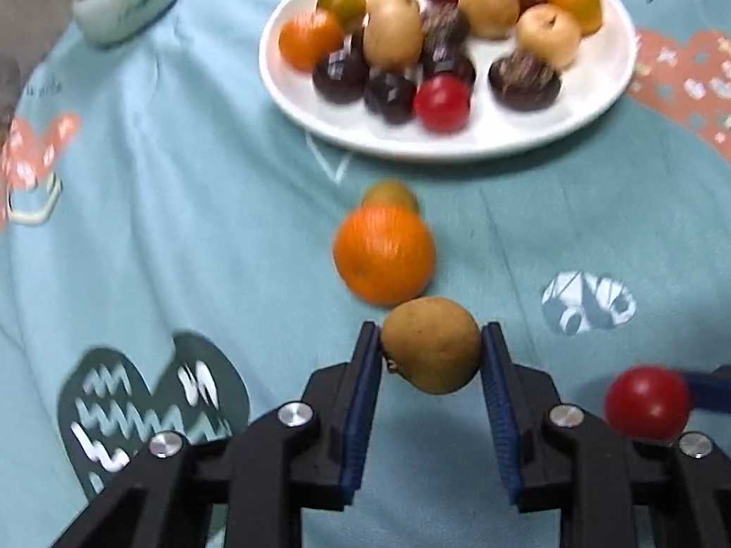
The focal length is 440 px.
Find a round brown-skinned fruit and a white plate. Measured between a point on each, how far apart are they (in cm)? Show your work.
Round brown-skinned fruit: pixel (520, 79), depth ≈ 23.4 cm
White plate: pixel (599, 75), depth ≈ 25.3 cm
Offset in the image plane ≈ 5.8 cm
Depth offset = 25.3 − 23.4 = 1.9 cm
Straight-line distance = √(offset in the image plane² + depth offset²) = √(5.8² + 1.9²) = 6.1 cm
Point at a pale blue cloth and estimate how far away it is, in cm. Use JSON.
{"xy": [199, 212], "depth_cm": 23.6}
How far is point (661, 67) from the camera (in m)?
0.272
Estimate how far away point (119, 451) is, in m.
0.164
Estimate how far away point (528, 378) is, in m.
0.095
